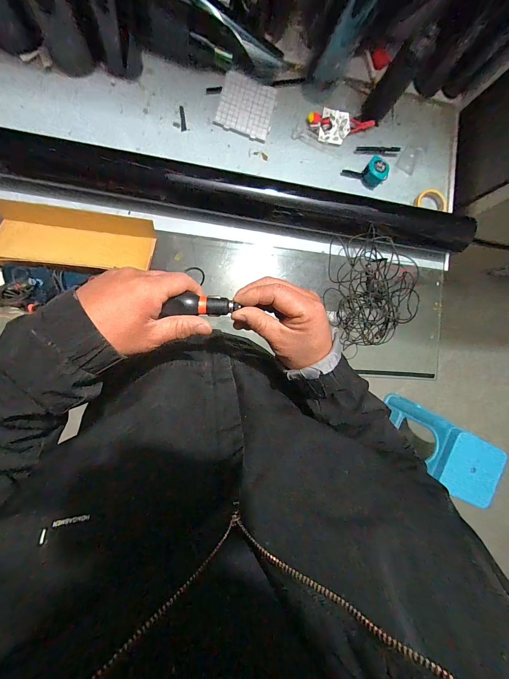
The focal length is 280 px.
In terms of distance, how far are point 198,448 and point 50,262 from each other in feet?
2.155

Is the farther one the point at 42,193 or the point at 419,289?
the point at 419,289

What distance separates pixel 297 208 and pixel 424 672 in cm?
85.3

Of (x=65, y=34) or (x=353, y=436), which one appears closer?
(x=353, y=436)

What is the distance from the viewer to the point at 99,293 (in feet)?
0.803

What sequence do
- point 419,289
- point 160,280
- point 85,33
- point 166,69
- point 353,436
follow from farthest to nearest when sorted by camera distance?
point 419,289, point 166,69, point 85,33, point 353,436, point 160,280

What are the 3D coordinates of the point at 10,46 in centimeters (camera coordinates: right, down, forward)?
(-57.2, -68.7, 65.6)

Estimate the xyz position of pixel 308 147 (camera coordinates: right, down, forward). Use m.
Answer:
(0.155, -0.546, 0.796)

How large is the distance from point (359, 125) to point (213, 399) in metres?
0.909

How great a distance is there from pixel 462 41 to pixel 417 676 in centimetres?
117.6

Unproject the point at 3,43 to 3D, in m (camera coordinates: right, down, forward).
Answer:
(-0.588, -0.692, 0.655)

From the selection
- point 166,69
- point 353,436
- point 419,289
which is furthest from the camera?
point 419,289

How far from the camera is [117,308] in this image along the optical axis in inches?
9.63

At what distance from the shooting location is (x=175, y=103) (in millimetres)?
733

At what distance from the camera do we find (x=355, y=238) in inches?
29.87

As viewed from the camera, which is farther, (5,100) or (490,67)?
(490,67)

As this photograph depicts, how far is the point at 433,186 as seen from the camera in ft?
2.778

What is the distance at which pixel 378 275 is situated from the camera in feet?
2.444

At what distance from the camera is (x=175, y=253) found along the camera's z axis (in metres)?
0.763

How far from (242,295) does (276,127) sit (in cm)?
72.6

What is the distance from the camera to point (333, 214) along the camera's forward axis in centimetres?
77.4

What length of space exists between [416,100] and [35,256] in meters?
1.117

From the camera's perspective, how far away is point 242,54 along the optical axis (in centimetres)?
70.9
